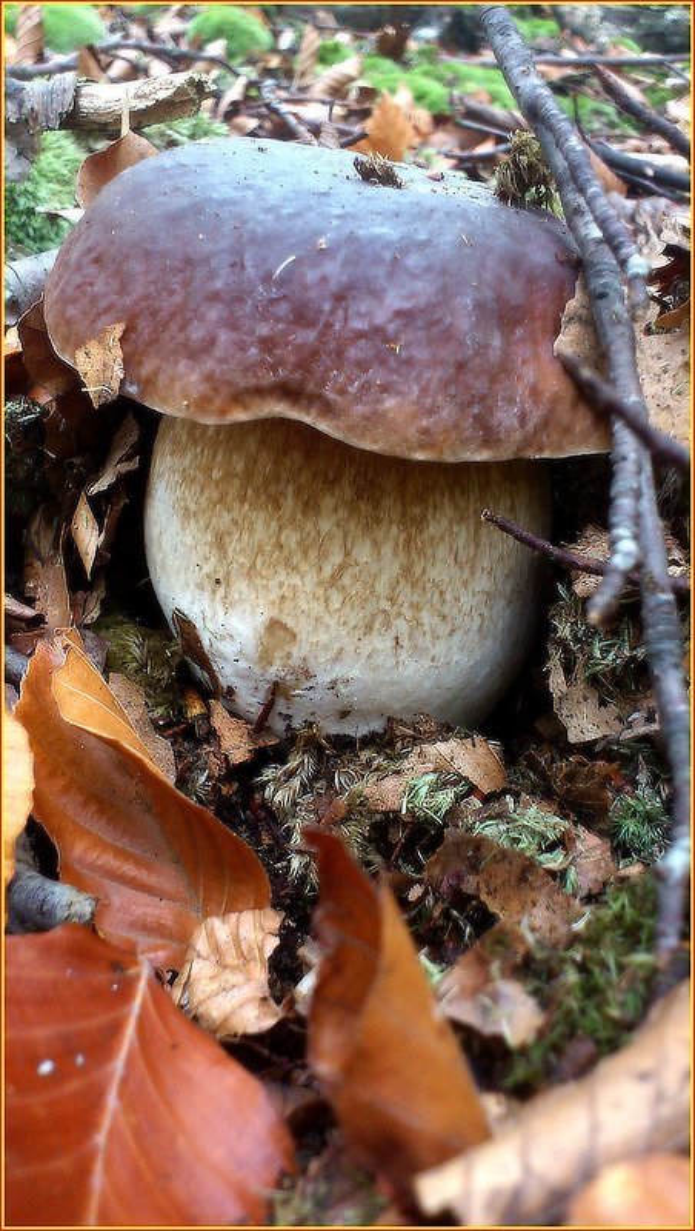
### What's the range from the camera to the brown beech leaf at x=385, y=1030? Answer in millimetres.
roughly 155 mm

### What is the true 3D distance from the brown mushroom cap at x=331, y=300 to the brown beech leaf at x=385, y=1030? Answer in millimetres.
roughly 129 mm

### How long is the brown mushroom cap at x=331, y=300 physically? Answer in millimetres.
roughly 104 mm

